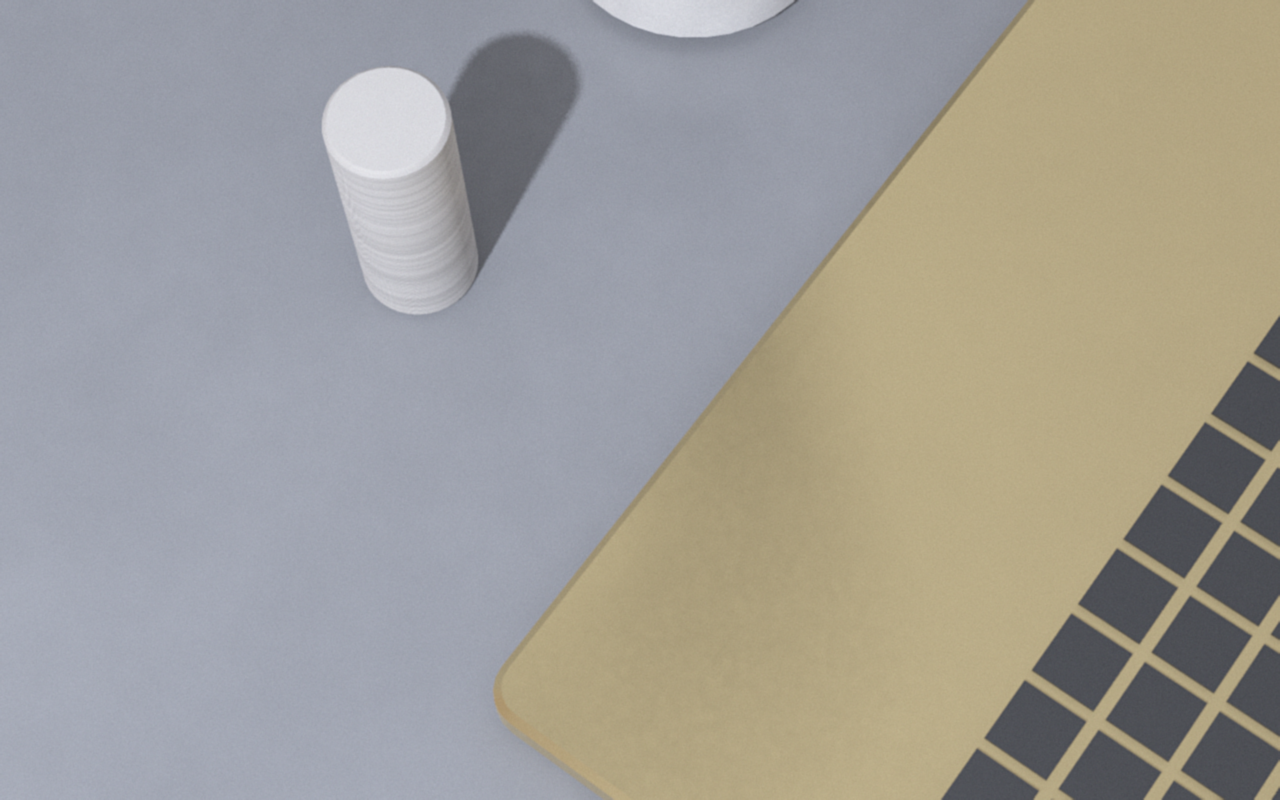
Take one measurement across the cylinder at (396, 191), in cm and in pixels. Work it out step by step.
Actual span ≈ 2.7 cm
Edges: (343, 205), (462, 175)
Span in pixels = √((462 − 343)² + (205 − 175)²) = 123 px
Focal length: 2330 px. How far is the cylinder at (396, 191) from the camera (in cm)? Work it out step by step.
Depth = focal length × actual span / span in pixels = 2330 × 2.7 / 123 = 51.1 cm
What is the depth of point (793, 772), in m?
0.505
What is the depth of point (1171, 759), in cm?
50.5
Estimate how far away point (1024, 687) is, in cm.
51.1
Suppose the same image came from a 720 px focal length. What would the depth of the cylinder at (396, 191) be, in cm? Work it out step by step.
Depth = focal length × actual span / span in pixels = 720 × 2.7 / 123 = 15.8 cm
